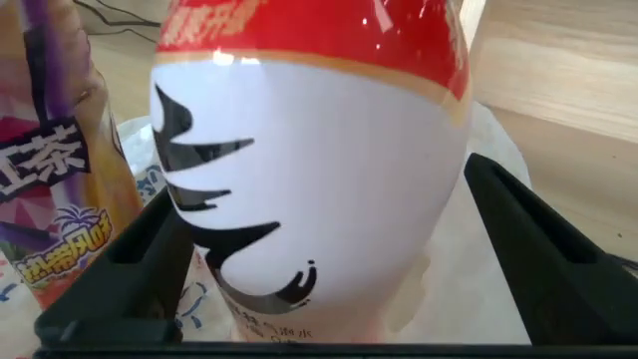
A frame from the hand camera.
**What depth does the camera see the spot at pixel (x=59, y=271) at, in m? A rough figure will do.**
0.13 metres

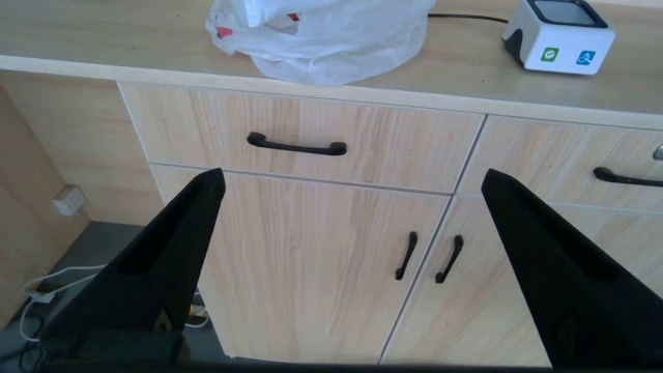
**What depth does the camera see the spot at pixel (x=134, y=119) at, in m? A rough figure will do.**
0.46 metres

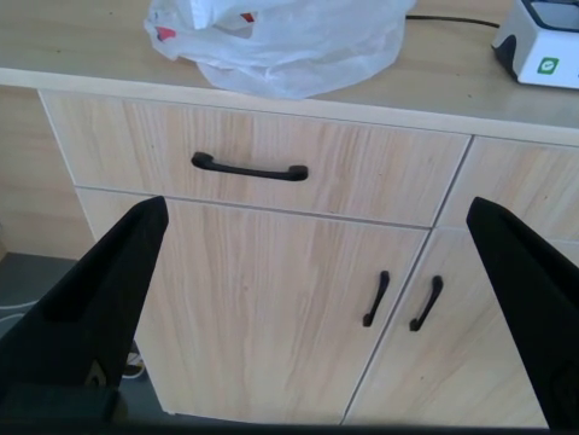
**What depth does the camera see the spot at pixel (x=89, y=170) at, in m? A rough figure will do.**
0.49 metres

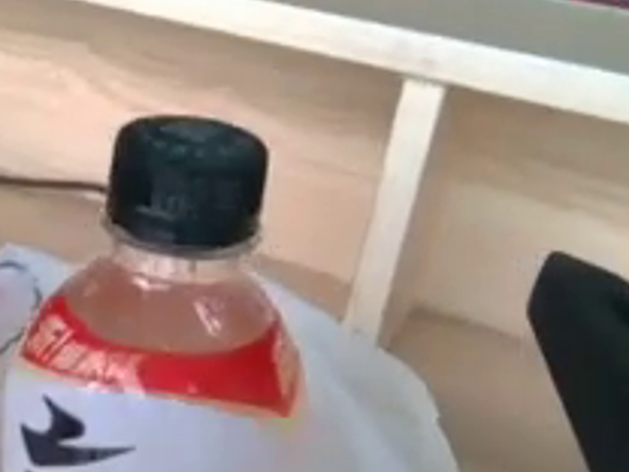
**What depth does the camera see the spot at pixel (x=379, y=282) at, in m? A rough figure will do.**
0.50 metres

